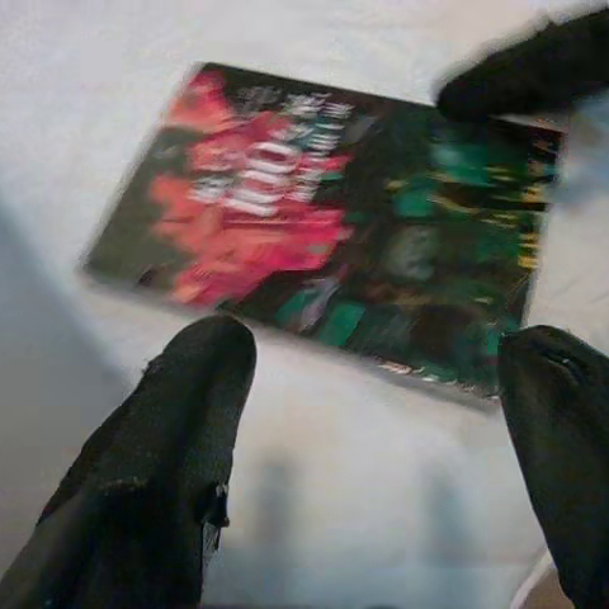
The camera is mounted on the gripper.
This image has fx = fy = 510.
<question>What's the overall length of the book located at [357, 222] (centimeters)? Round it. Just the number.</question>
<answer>20</answer>
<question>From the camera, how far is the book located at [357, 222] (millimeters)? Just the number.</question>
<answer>236</answer>
